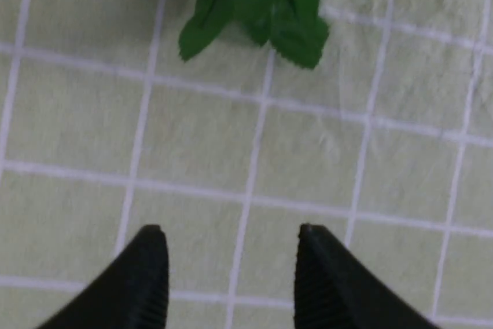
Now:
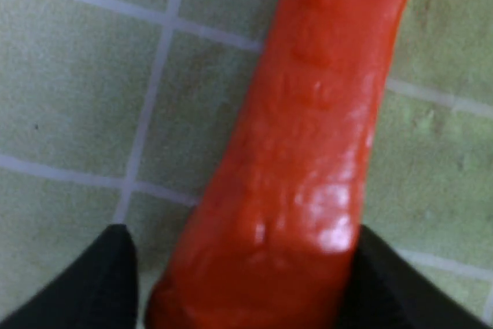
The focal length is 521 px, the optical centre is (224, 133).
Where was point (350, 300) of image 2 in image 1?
on the gripper
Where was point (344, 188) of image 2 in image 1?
out of view
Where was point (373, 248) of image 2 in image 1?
on the gripper
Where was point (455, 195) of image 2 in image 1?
out of view
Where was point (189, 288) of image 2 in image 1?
out of view
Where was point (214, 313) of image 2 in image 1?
out of view
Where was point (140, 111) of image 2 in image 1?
out of view
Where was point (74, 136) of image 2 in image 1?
out of view
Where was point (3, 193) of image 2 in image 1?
out of view
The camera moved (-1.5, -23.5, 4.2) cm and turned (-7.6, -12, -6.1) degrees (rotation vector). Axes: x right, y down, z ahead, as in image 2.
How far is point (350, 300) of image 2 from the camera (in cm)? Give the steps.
In image 1: it moves with the camera, so can't triangulate
Depth ≈ 10.2 cm
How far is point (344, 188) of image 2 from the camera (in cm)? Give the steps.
In image 1: out of view, so can't triangulate
Depth ≈ 9.9 cm
